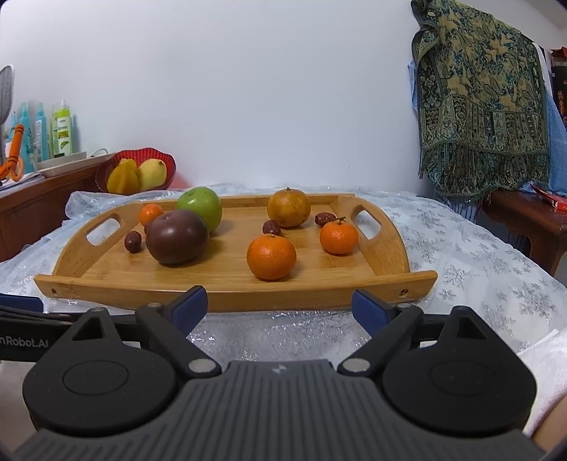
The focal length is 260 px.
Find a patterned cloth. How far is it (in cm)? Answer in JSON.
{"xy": [481, 90], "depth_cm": 54.1}
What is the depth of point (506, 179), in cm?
56.9
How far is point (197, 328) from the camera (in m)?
0.184
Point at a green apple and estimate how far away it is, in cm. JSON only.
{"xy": [201, 200], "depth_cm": 29.6}
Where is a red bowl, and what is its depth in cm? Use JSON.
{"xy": [150, 151], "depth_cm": 68.4}
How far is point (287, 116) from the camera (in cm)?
69.5
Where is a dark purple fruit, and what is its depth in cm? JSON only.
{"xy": [178, 235], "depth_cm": 23.9}
